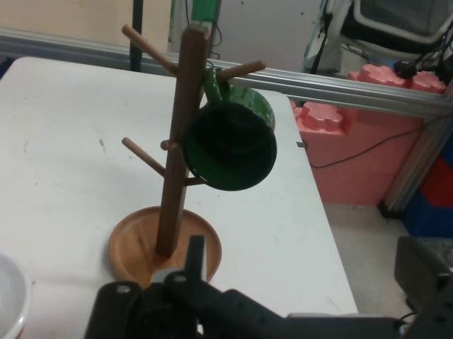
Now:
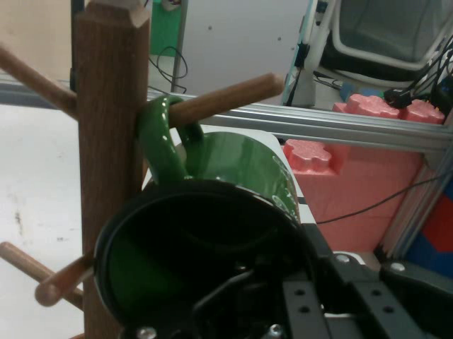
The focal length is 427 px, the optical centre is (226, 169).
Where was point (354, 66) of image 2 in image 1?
[374, 37]
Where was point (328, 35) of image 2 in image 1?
[350, 6]
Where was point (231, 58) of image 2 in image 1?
[259, 29]
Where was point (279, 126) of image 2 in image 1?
[295, 89]
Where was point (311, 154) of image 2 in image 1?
[324, 115]
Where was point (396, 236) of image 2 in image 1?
[397, 191]
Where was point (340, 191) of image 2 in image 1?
[348, 149]
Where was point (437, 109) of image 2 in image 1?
[441, 80]
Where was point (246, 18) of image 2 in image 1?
out of view
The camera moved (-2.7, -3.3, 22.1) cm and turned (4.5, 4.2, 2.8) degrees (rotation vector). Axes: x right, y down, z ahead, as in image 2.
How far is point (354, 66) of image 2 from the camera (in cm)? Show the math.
Same point in image 1: (374, 37)
Lens distortion: small
With the camera's turn undone = (374, 37) rotated by (-4.5, -4.2, -2.8) degrees = (332, 69)
Shift in x = 332 − 354 = -22 px
Pixels from centre = 332 − 226 = 106 px
Depth = (focal length × move right − pixels from centre × move ahead) ÷ shift = (427 × (-2.7) − 106 × 22.1) ÷ (-22) = (-1152.9 − 2342.6) ÷ (-22) = -3495.5 ÷ (-22) = 158.9 cm
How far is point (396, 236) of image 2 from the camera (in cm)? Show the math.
Same point in image 1: (397, 191)
Lens distortion: small
With the camera's turn undone = (397, 191) rotated by (-4.5, -4.2, -2.8) degrees = (364, 216)
Shift in x = 364 − 396 = -32 px
Pixels from centre = 364 − 226 = 138 px
Depth = (focal length × move right − pixels from centre × move ahead) ÷ shift = (427 × (-2.7) − 138 × 22.1) ÷ (-32) = (-1152.9 − 3049.8) ÷ (-32) = -4202.7 ÷ (-32) = 131.3 cm
